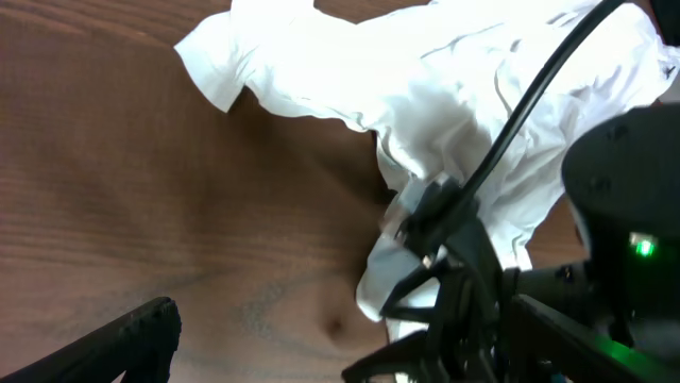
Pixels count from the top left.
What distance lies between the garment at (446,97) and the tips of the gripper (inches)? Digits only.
12.0
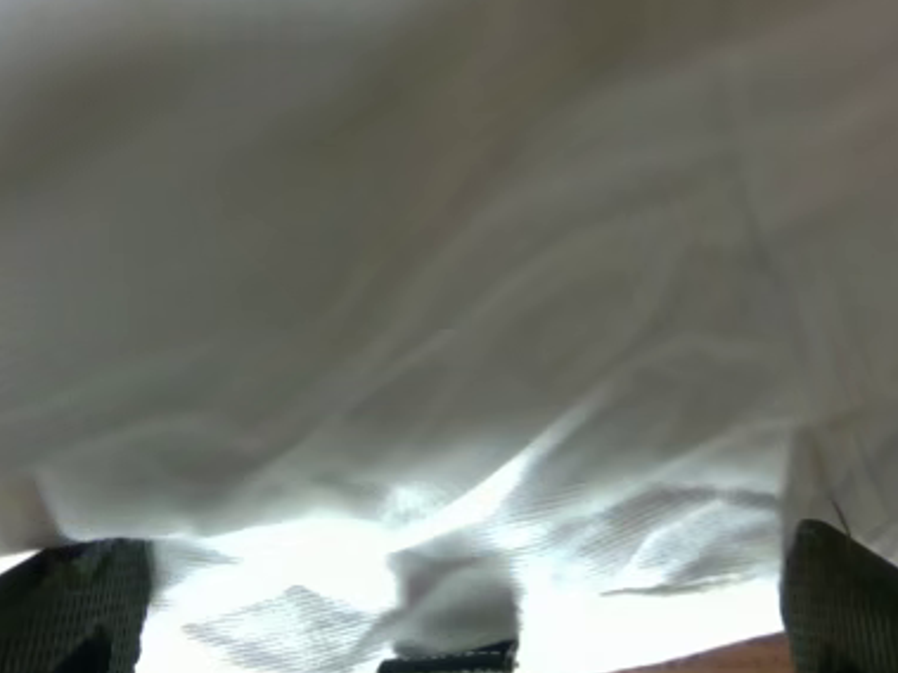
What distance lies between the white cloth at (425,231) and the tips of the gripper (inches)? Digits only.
1.7
